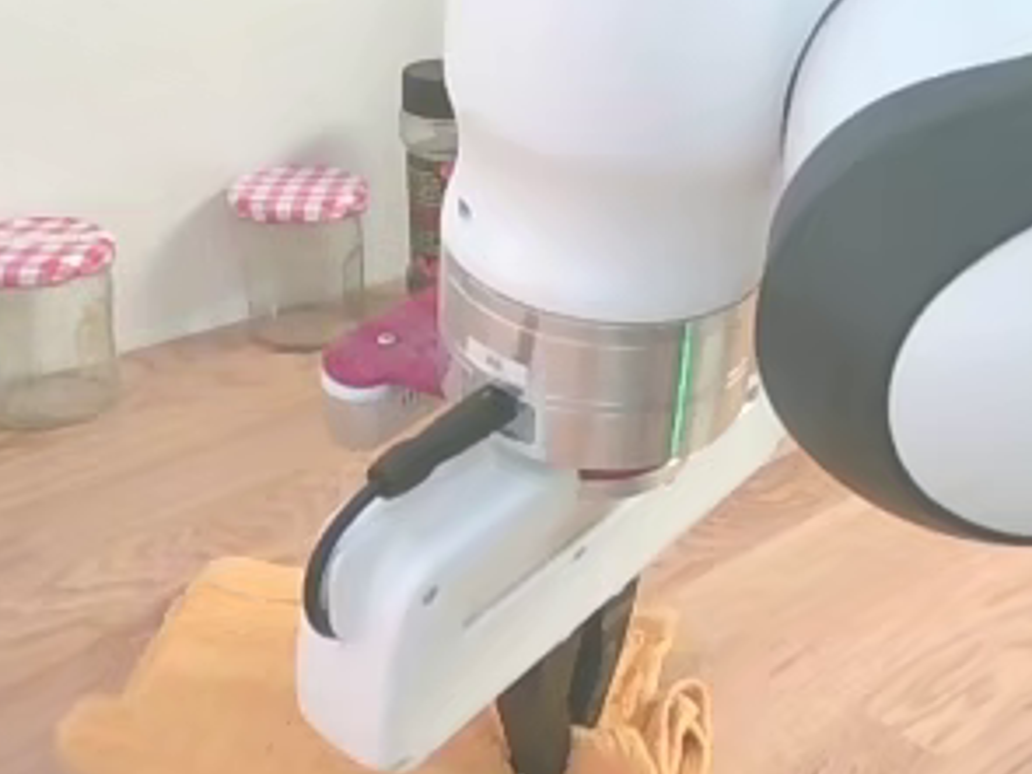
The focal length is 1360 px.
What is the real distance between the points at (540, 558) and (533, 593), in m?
0.010
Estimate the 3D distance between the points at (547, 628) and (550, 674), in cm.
4.0
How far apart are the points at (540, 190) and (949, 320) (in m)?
0.122
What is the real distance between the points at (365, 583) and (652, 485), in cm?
11.0
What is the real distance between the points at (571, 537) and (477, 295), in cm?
8.4
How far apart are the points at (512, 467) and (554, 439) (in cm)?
1.5
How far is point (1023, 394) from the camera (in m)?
0.227
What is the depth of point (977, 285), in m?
0.222
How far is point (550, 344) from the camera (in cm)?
33.3
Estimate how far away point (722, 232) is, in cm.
32.9
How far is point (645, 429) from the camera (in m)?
0.349
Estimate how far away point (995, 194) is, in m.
0.220
